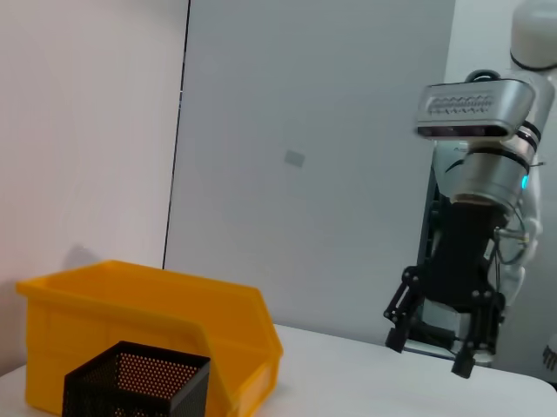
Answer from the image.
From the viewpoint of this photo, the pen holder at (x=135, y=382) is 40 cm away.
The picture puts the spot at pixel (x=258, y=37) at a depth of 82 cm.
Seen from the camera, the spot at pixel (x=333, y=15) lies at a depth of 80 cm.
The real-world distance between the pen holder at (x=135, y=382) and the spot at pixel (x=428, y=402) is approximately 36 cm.
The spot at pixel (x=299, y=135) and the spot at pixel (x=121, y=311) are 46 cm apart.
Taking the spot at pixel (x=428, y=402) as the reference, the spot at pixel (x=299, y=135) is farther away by 21 cm.
